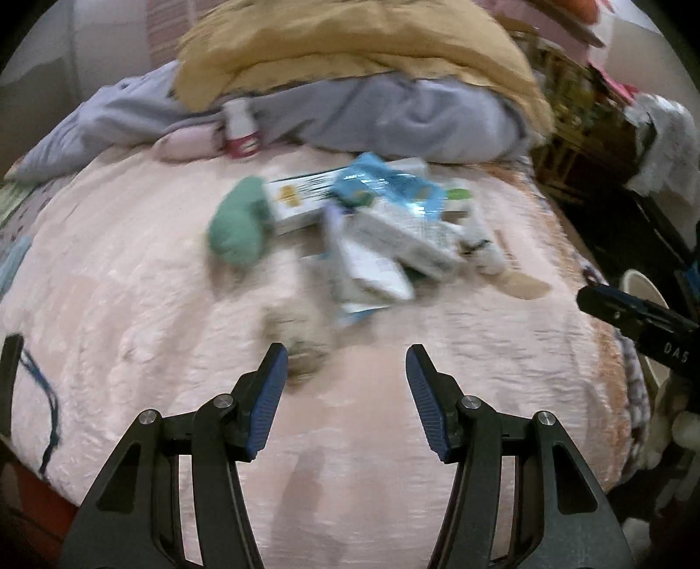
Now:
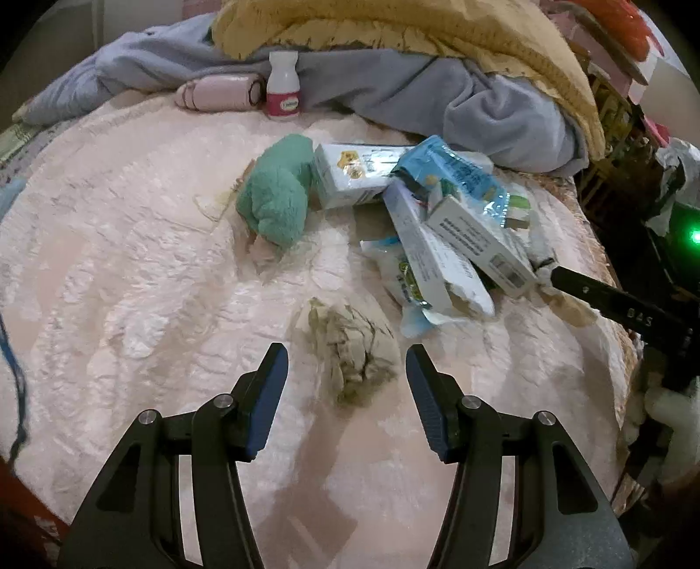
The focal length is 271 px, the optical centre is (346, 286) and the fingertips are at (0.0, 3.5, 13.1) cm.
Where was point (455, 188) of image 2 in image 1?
[377, 198]
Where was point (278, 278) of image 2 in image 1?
[243, 294]
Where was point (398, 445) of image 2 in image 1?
[337, 414]
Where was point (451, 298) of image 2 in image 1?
[365, 290]
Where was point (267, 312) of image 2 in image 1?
[235, 321]
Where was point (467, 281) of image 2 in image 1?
[384, 274]
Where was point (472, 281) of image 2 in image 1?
[390, 273]
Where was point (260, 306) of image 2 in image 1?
[230, 317]
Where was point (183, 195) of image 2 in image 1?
[169, 240]
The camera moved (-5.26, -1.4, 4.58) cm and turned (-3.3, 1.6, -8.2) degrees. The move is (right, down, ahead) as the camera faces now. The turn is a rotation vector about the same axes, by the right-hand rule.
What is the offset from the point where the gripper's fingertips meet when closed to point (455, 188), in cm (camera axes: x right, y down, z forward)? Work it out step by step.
Same point in image 1: (377, 198)
Lens distortion: too large to triangulate
Depth: about 18.4 cm
Right of the camera: about 8.3 cm
Down from the camera: about -7.4 cm
From the fingertips = (right, down, depth) - fingertips = (8.3, -7.4, 18.4) - (0.0, 3.5, 13.1) = (8.3, -10.9, 5.3) cm
Between the fingers? no
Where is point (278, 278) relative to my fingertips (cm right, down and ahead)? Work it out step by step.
Same point in image 1: (243, 294)
Lens distortion: too large to triangulate
Depth: about 19.1 cm
Right of the camera = (x - centre x) * depth / focal length = (278 - 346) * 19.1 / 271 = -4.8 cm
Down from the camera = (y - centre y) * depth / focal length = (278 - 286) * 19.1 / 271 = -0.6 cm
From the fingertips = (right, down, depth) - fingertips = (-4.8, -0.6, 19.1) - (0.0, 3.5, 13.1) = (-4.8, -4.1, 6.0) cm
Between the fingers? no
